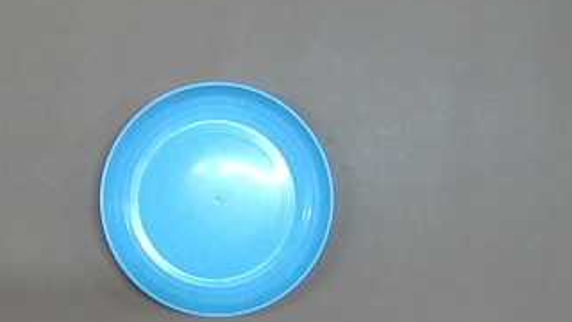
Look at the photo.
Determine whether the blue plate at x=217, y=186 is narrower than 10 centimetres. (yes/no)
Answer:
no
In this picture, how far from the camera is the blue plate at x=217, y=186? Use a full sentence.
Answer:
The blue plate at x=217, y=186 lies at roughly 60.5 centimetres from the camera.
